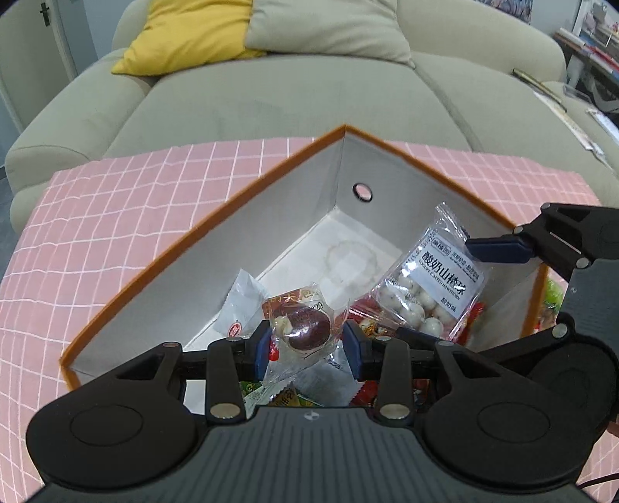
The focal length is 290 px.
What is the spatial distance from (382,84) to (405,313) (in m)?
0.553

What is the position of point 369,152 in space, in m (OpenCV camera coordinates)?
(0.052, -0.095, 0.241)

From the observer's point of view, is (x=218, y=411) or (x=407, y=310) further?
(x=407, y=310)

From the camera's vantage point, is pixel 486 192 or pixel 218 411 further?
pixel 486 192

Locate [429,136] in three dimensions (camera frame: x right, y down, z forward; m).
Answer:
(0.212, -0.221, 0.456)

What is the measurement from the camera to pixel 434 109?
0.511 meters

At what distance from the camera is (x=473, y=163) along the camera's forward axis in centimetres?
41.5

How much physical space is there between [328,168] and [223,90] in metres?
0.403

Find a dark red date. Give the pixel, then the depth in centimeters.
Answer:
(306, 329), 14.7 centimeters

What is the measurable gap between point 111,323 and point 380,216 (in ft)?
0.851

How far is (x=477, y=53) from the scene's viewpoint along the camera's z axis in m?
0.762

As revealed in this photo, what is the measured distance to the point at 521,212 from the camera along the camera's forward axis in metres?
0.353

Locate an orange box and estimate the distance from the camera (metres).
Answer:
(217, 217), 0.182 metres

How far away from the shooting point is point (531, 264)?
0.184m

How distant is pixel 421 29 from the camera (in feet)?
2.335

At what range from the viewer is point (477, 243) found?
0.173 meters

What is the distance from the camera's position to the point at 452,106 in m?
0.527

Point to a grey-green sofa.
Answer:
(290, 93)

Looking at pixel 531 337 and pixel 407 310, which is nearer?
pixel 531 337

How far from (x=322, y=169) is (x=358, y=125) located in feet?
0.828

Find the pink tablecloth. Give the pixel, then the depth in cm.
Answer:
(116, 201), 34.0 cm
